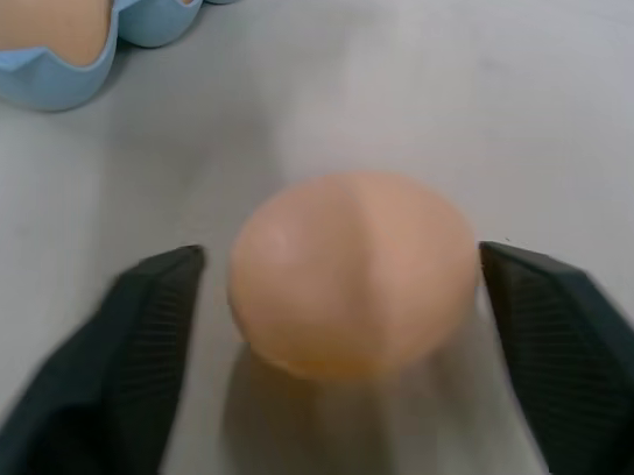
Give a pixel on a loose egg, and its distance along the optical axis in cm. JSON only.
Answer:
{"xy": [356, 270], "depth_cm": 8.5}

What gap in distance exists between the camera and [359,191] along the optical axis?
0.321ft

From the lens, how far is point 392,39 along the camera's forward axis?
18.8cm

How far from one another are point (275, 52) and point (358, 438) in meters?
0.145

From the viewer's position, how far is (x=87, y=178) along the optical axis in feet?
0.462

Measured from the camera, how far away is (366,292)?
8.3cm

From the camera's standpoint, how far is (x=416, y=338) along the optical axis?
0.083m

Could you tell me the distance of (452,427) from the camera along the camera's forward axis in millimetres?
93

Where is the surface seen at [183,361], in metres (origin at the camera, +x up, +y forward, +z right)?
(-0.021, 0.080, -0.023)

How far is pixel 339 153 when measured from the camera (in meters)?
0.146

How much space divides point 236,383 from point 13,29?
0.370 ft

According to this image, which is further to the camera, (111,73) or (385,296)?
(111,73)

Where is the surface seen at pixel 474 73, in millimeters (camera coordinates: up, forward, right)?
(62, 173, 60)

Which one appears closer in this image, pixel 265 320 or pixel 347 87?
pixel 265 320

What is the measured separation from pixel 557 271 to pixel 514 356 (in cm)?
1.7

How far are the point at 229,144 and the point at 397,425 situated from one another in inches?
3.87

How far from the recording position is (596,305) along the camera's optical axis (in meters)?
0.068

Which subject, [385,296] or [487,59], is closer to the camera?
[385,296]
